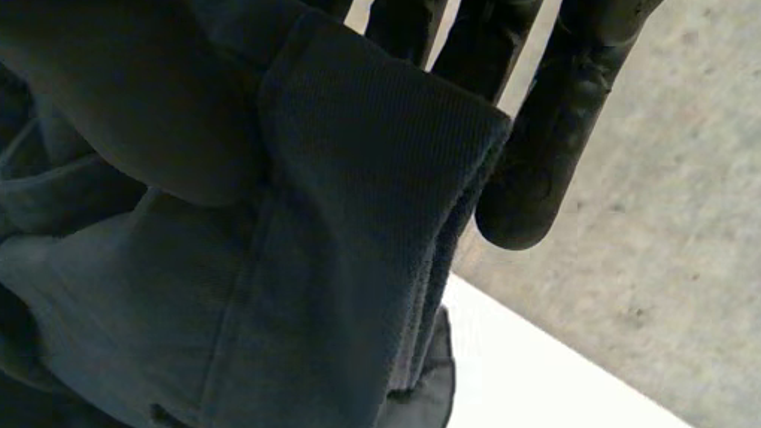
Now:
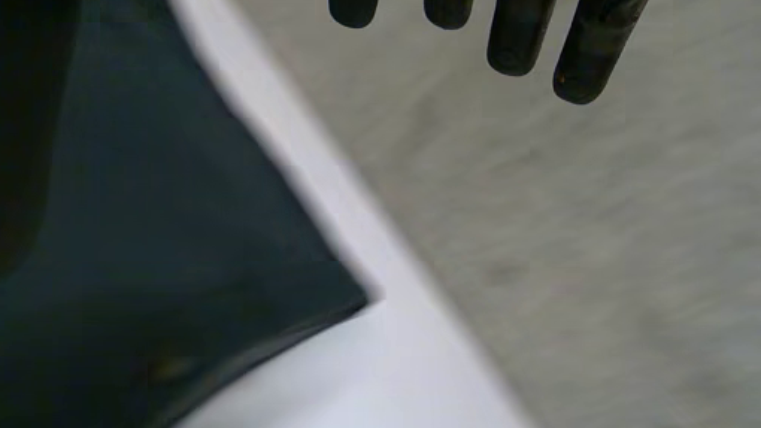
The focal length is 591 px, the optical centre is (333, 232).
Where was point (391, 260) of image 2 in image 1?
[532, 341]
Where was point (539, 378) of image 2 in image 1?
[715, 399]
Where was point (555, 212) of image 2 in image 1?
[659, 247]
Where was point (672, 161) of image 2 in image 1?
[743, 167]
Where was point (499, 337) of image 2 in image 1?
[659, 375]
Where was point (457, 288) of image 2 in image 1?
[600, 344]
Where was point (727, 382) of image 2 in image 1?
out of view
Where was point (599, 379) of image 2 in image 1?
out of view
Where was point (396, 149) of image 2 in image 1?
[493, 245]
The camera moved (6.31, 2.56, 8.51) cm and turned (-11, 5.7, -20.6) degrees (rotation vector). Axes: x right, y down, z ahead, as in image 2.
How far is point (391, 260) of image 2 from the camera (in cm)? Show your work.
Same point in image 1: (532, 341)
Lens distortion: small
With the camera's turn undone = (532, 341) rotated by (11, -5.7, 20.6) degrees = (437, 277)
Shift in x = 437 - 391 = 46 px
Pixels from centre = 437 - 333 = 104 px
Depth = (focal length * move right - pixels from centre * move ahead) / shift = (591 * 6.31 - 104 * 8.51) / 46 = (3729.21 - 885.04) / 46 = 2844.17 / 46 = 61.8 cm
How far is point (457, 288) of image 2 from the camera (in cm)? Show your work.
Same point in image 1: (600, 344)
Lens distortion: small
With the camera's turn undone = (600, 344) rotated by (11, -5.7, 20.6) degrees = (494, 300)
Shift in x = 494 - 457 = 37 px
Pixels from centre = 494 - 333 = 161 px
Depth = (focal length * move right - pixels from centre * move ahead) / shift = (591 * 6.31 - 161 * 8.51) / 37 = (3729.21 - 1370.11) / 37 = 2359.1 / 37 = 63.8 cm
